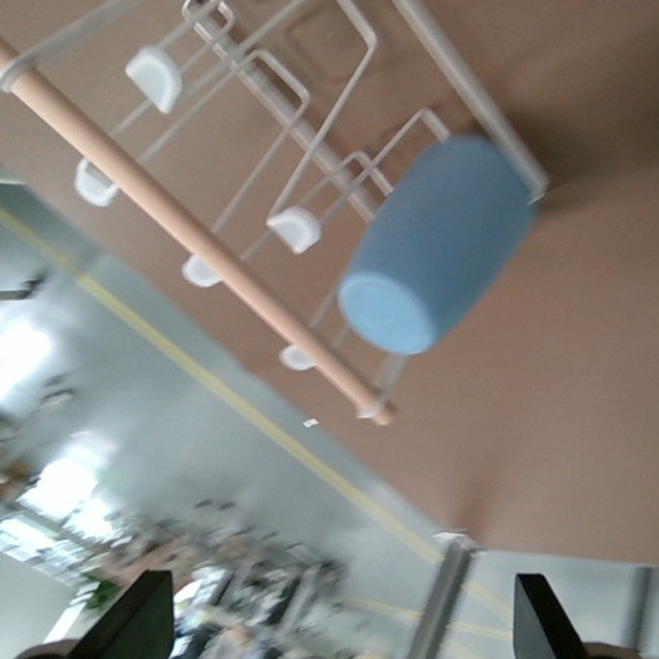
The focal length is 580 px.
Turning the picture 90 degrees clockwise into portrait, which half would hold the wooden dowel, the top or bottom?

top

If the picture were rotated 90 degrees to the right, would the wooden dowel sit above or below the cup?

above

